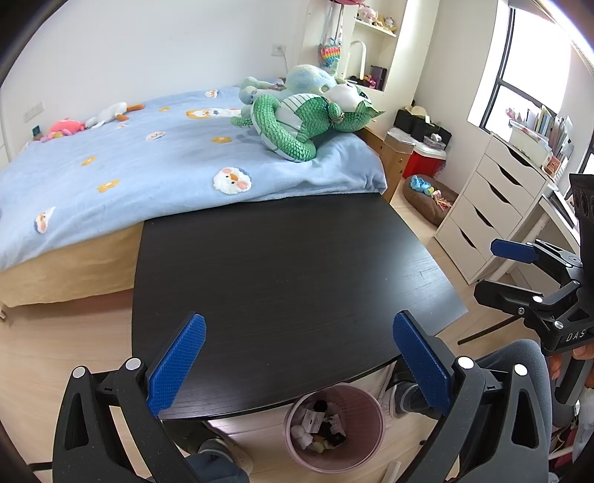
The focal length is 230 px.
(1) Depth estimate for the spot at (448, 315), please. Use millimetres. Roughly is fine. Tell me briefly.
Solution: 355 mm.
(2) Let me know the depth of the spot at (179, 357). Use millimetres. Roughly is fine. Tell me briefly.
Solution: 81 mm.
(3) What's the as-the-crow-flies distance from the spot at (448, 315) to the spot at (435, 191) in millimetres? Roughly is fine. Tell me briefly.
Solution: roughly 1224 mm
(4) Is the spot at (435, 191) farther from the camera than the spot at (375, 260), or is it the other way around? Tell me briefly.
Solution: That's the spot at (435, 191).
(5) How far does the spot at (327, 402) lie from the point of view of this shot in millimetres? Roughly is fine. Tell me briefly.
Solution: About 524 mm.
(6) Measure the spot at (179, 357) to the spot at (375, 260), straight line. Use millimetres. Roughly is fine. Tell me briefly.
Solution: Best guess: 395 mm.
(7) Tell me how far into the scene the spot at (177, 363) sits, measured from the camera. Use millimetres. Roughly is fine. Tell me briefly.
Solution: It's about 78 mm away.
